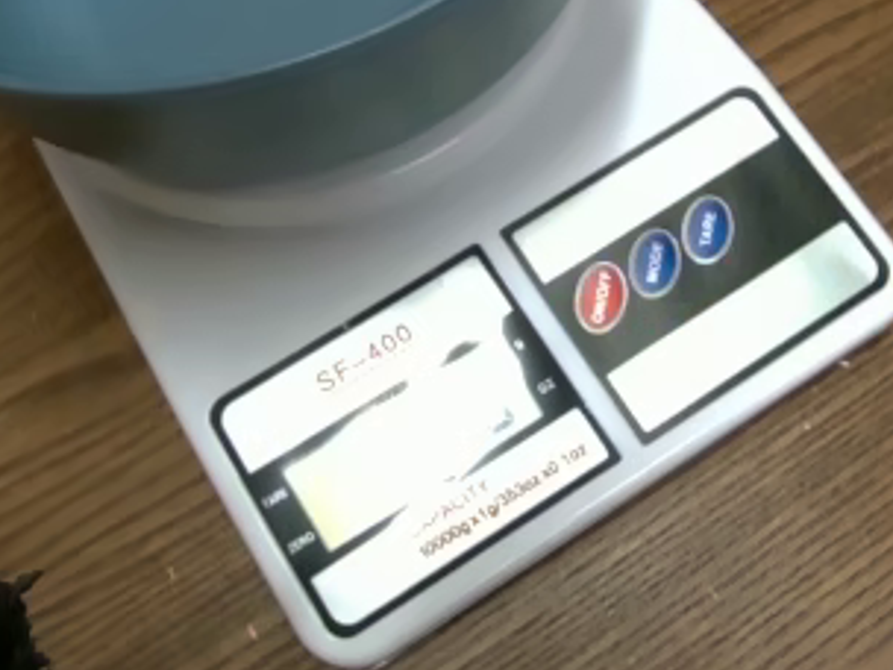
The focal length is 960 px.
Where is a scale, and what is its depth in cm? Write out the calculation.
Pixel: (459, 330)
Edges: (182, 422), (773, 90)
Span in pixels = √((773 − 182)² + (422 − 90)²) = 678 px
Real span ≈ 15.0 cm
Depth = focal length × real span ÷ span in pixels = 960 × 15.0 ÷ 678 = 21.2 cm
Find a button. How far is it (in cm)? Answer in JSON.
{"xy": [709, 215], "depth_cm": 21.2}
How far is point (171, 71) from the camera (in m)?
0.211
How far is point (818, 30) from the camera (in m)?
0.251
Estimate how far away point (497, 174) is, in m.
0.214
